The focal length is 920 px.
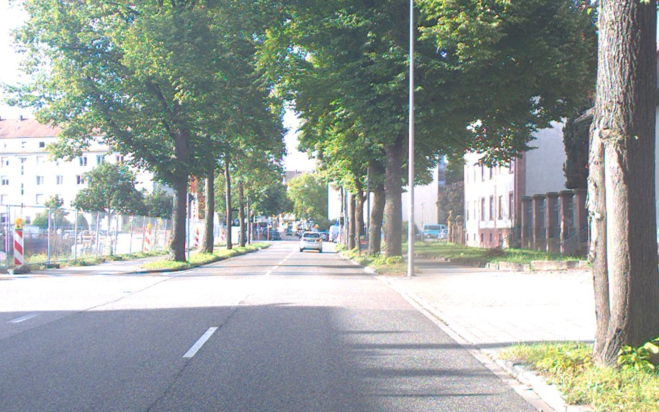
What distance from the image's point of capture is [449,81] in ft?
103

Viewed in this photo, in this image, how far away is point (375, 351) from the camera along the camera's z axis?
10.8 meters

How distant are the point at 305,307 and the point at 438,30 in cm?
1372

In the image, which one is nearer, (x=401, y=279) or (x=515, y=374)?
(x=515, y=374)

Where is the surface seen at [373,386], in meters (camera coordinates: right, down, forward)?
(0.41, 1.59, 8.51)

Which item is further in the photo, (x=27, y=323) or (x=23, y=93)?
(x=23, y=93)

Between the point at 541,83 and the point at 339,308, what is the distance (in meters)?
18.8

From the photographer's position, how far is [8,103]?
37332 mm

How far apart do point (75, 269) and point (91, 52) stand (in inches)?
338

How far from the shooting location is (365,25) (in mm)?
30407

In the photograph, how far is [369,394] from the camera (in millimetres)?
8130

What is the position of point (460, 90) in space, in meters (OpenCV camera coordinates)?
(4.54, -3.79, 31.98)

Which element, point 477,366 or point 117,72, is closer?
point 477,366

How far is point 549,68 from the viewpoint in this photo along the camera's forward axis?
93.6 feet

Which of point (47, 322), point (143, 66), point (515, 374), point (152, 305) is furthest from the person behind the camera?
point (143, 66)

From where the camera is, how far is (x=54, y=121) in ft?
117

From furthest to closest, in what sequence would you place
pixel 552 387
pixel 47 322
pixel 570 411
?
pixel 47 322
pixel 552 387
pixel 570 411

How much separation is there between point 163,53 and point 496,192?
49688 mm

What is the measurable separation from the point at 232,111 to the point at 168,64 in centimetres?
1636

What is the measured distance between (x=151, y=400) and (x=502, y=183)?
67373 millimetres

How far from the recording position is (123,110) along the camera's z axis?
36.2 metres

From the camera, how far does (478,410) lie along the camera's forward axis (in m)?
7.37

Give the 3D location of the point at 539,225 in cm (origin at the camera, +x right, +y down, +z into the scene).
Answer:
(1419, 127, 6252)
